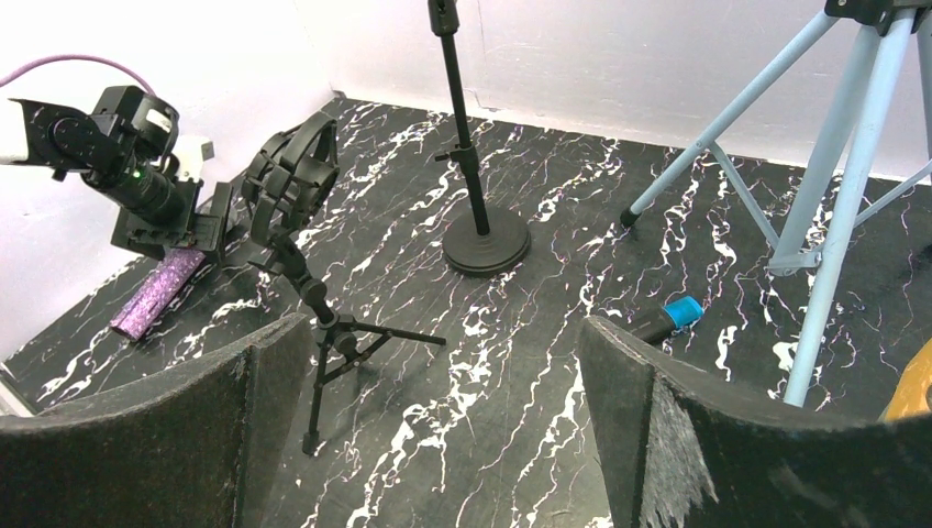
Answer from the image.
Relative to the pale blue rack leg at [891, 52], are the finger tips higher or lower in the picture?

lower

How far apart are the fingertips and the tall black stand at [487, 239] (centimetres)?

44.8 centimetres

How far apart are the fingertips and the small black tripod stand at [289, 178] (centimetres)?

19.5 centimetres

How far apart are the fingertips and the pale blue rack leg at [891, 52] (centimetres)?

32.2 centimetres

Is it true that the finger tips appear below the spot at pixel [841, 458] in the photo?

no

